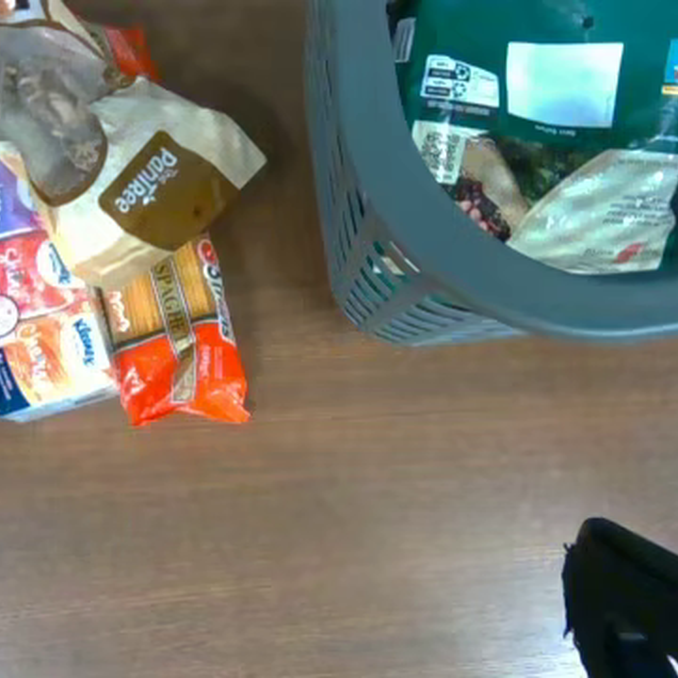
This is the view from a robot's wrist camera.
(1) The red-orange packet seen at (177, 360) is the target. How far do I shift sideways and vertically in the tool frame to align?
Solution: 6.0cm left, 10.8cm down
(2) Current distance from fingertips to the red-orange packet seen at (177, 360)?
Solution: approx. 29.6cm
